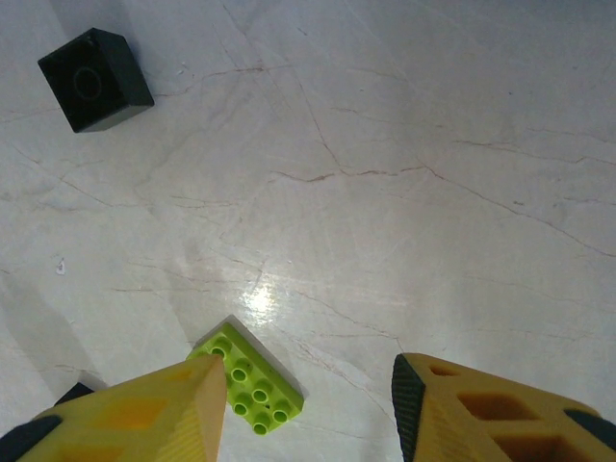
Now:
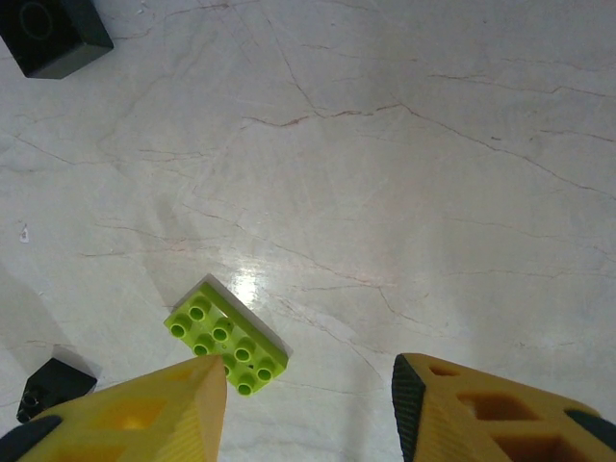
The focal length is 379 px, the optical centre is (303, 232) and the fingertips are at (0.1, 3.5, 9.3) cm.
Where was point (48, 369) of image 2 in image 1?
[74, 392]
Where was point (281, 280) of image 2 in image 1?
[301, 325]
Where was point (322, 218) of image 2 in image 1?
[344, 269]
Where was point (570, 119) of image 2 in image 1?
[594, 189]
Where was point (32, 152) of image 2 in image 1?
[73, 193]
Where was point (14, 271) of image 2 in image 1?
[49, 300]
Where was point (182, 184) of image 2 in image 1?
[210, 229]
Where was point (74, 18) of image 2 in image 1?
[121, 81]
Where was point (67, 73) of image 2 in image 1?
[111, 126]
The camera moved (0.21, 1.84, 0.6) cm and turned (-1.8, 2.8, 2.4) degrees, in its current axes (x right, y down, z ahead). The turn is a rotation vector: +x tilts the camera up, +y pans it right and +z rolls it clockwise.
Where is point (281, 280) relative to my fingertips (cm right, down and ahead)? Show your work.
Same point in image 1: (301, 325)
Lens distortion: small
Corrected for the turn = (301, 325) rotated by (1.8, -2.8, -2.4) degrees = (286, 313)
Disparity in y = 313 − 280 = 33 px
Pixels from centre = 313 − 232 = 81 px
Depth = (focal length × move down − pixels from centre × move ahead) / disparity = (379 × 1.84 − 81 × 0.6) / 33 = (697.36 − 48.6) / 33 = 648.76 / 33 = 19.7 cm
Right of the camera = (x − centre x) × depth / focal length = (281 − 303) × 19.7 / 379 = -1.1 cm
Down from the camera = (y − centre y) × depth / focal length = (280 − 232) × 19.7 / 379 = 2.5 cm
From the fingertips = (right, down, depth) − fingertips = (-1.1, 2.5, 19.7) − (0.1, 3.5, 9.3) = (-1.2, -1.0, 10.4) cm
If I closed now, would that point be between the fingertips? no
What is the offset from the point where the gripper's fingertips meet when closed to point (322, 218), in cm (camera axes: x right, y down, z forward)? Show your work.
Same point in image 1: (344, 269)
Lens distortion: small
Corrected for the turn = (344, 269) rotated by (1.8, -2.8, -2.4) degrees = (327, 256)
Disparity in y = 256 − 218 = 38 px
Pixels from centre = 256 − 232 = 24 px
Depth = (focal length × move down − pixels from centre × move ahead) / disparity = (379 × 1.84 − 24 × 0.6) / 38 = (697.36 − 14.4) / 38 = 682.96 / 38 = 18.0 cm
Right of the camera = (x − centre x) × depth / focal length = (322 − 303) × 18.0 / 379 = 0.9 cm
Down from the camera = (y − centre y) × depth / focal length = (218 − 232) × 18.0 / 379 = -0.7 cm
From the fingertips = (right, down, depth) − fingertips = (0.9, -0.7, 18.0) − (0.1, 3.5, 9.3) = (0.8, -4.2, 8.7) cm
If I closed now, would that point be between the fingertips? no
